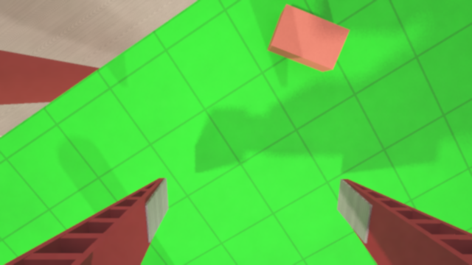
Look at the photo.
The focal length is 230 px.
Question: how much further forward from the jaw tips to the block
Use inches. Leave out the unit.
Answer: 0.9

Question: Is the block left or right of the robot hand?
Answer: right

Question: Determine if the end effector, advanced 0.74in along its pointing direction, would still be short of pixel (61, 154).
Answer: yes

